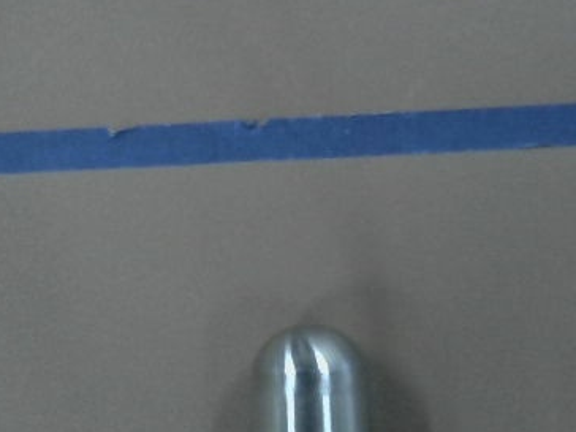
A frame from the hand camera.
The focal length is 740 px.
> If you stretched a string from pixel column 179, row 195 straight to pixel column 454, row 282, how long would it be? Answer in inches.
Straight line: 2.5 in.
> Depth to pixel column 179, row 195, please. Answer in inches.
6.5 in, roughly.
> Roughly how far is pixel column 263, row 410 from pixel column 485, row 325 in the actual scene? Answer in inches.
Best guess: 2.0 in.
> Tell me how far into the scene pixel column 485, row 325 sits, measured from the camera. Answer in inches.
Roughly 6.3 in from the viewpoint.
> Kindly provide the distance between pixel column 13, row 128 and pixel column 371, row 70. Answer in inches.
It comes to 3.2 in.
> In this picture, how far from the camera is pixel column 13, row 128? Answer in inches.
Roughly 6.6 in from the viewpoint.
> What distance is pixel column 263, row 410 from the camera at? Answer in inches.
About 6.0 in.
> Tell me the distance from the viewpoint to pixel column 371, row 70. Answer in inches.
Pixel column 371, row 70 sits about 6.6 in away.
